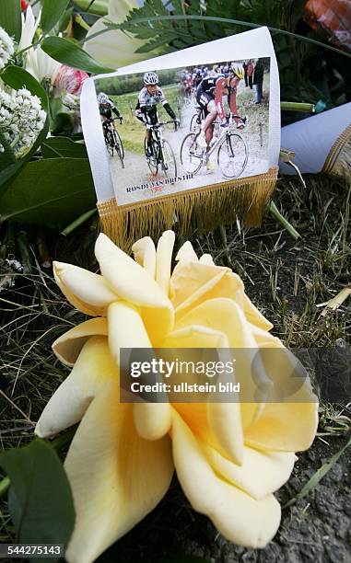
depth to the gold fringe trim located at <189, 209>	0.817 meters
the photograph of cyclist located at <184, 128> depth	0.791 meters
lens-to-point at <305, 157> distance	0.896 meters
